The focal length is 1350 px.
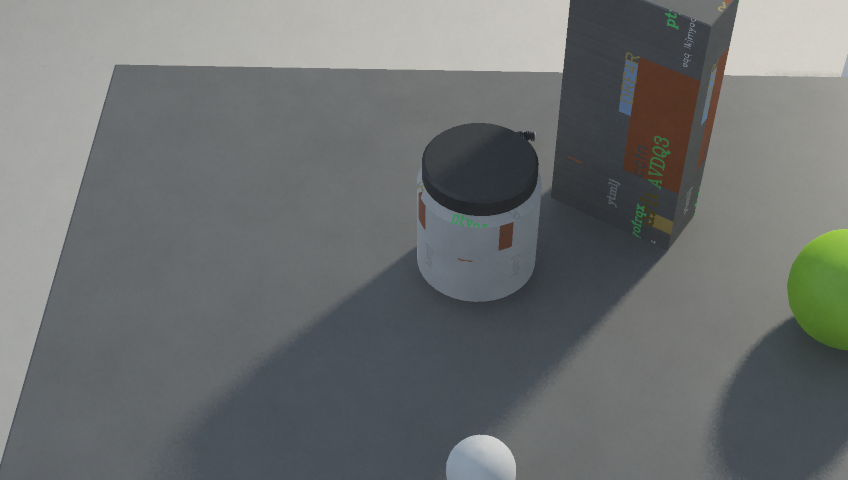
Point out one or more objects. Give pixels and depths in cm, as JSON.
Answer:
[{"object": "jar", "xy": [478, 212], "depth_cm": 81.6}]

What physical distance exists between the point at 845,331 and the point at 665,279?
0.126m

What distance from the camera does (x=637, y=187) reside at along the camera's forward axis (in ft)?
2.917

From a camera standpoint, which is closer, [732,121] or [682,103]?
[682,103]

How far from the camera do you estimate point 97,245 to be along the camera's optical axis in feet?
2.997

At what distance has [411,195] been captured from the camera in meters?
0.947

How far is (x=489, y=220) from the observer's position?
0.822 meters

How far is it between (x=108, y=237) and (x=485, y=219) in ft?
0.886

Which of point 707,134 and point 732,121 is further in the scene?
point 732,121

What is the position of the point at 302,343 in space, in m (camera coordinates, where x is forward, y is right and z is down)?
(0.855, -0.077, 0.065)

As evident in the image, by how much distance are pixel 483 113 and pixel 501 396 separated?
0.859 feet

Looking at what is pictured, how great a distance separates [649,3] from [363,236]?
0.838ft

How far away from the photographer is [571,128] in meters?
0.890

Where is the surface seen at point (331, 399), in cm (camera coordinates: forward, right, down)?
(82.5, -5.6, 9.7)

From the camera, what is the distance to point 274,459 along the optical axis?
79.5 cm

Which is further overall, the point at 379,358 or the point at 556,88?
the point at 556,88

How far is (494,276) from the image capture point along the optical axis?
2.807ft

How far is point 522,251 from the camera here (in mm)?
853
